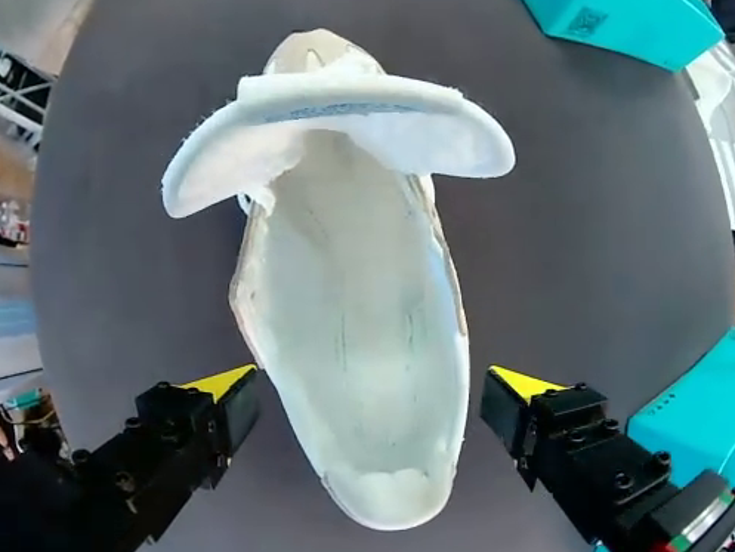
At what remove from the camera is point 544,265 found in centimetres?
21.2

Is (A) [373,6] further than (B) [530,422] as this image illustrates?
Yes

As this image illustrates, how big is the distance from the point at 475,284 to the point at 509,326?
42 mm

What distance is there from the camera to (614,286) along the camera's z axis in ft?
0.70

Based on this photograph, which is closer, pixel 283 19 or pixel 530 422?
pixel 530 422

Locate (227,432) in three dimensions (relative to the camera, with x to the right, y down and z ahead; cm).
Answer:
(-4.4, 5.0, 8.2)

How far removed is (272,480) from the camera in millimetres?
209

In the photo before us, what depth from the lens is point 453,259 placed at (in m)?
0.21

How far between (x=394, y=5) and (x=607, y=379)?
40.6 centimetres

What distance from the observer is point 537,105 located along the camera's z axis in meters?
0.21

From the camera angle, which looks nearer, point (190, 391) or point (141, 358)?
point (190, 391)

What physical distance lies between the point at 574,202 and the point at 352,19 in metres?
0.26

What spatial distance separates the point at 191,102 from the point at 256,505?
0.36 m

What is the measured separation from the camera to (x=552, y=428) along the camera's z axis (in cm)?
6.2

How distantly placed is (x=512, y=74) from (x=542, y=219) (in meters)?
0.14

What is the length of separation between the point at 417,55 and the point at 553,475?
0.28 m

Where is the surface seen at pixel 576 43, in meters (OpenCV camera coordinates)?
(0.233, -0.255, 0.214)

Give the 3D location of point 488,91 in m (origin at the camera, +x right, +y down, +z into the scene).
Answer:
(0.101, -0.154, 0.213)

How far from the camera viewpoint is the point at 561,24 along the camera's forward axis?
189 mm

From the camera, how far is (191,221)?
210 millimetres

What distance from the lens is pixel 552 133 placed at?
0.699ft
